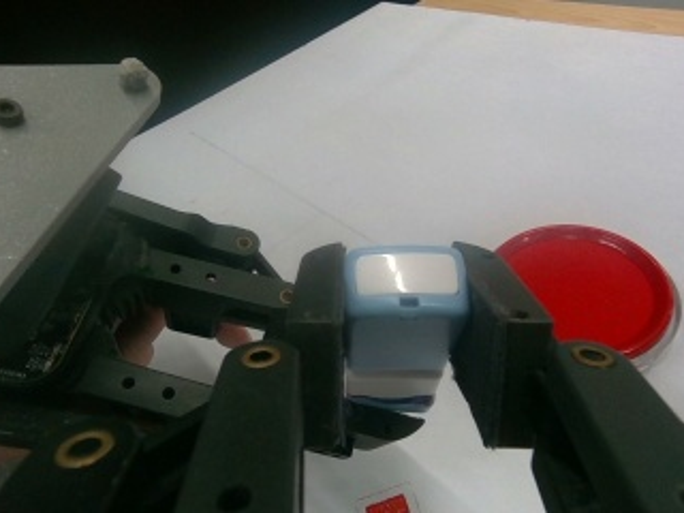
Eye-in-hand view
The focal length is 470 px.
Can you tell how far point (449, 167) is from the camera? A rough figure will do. 299 millimeters
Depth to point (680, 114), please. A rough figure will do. 280 millimeters
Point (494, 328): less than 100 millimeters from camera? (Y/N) Y
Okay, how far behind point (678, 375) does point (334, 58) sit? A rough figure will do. 292 millimeters
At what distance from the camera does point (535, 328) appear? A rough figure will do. 71 millimeters
